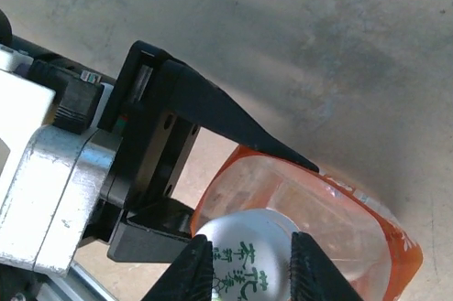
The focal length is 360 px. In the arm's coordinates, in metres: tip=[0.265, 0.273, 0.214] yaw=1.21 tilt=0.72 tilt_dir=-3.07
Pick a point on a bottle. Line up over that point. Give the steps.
Bottle: pixel (368, 244)
Going straight down, the gripper lands at: (252, 252)
Offset right in the picture ≈ 0.026 m
Offset up in the picture ≈ -0.005 m (as if seen from straight overhead; perspective puts the point's pixel above the landing spot)
Picture right, in the arm's axes = (cos(yaw), sin(yaw)) = (cos(1.21), sin(1.21)) = (0.353, 0.936)
Picture up, in the arm's axes = (-sin(yaw), cos(yaw)) = (-0.936, 0.353)
Move = offset right × picture right + offset up × picture up = 0.026 × (0.353, 0.936) + (-0.005) × (-0.936, 0.353) = (0.014, 0.023) m
Goal = tip + move = (0.265, 0.273) + (0.014, 0.023) = (0.279, 0.296) m
Length of the move = √(0.014² + 0.023²) = 0.027 m
Lined up before the move (within 0.02 m)? 0.027 ≥ 0.02, so no
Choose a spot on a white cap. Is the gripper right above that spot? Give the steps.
White cap: pixel (251, 240)
Going straight down, the gripper lands at: (252, 252)
Offset right in the picture ≈ 0.001 m
Offset up in the picture ≈ 0.004 m
Picture right, in the arm's axes = (cos(yaw), sin(yaw)) = (cos(1.21), sin(1.21)) = (0.353, 0.936)
Picture up, in the arm's axes = (-sin(yaw), cos(yaw)) = (-0.936, 0.353)
Move = offset right × picture right + offset up × picture up = 0.001 × (0.353, 0.936) + 0.004 × (-0.936, 0.353) = (-0.003, 0.002) m
Goal = tip + move = (0.265, 0.273) + (-0.003, 0.002) = (0.262, 0.275) m
Length of the move = √((-0.003)² + 0.002²) = 0.004 m
Lined up (within 0.02 m)? 0.004 < 0.02, so yes
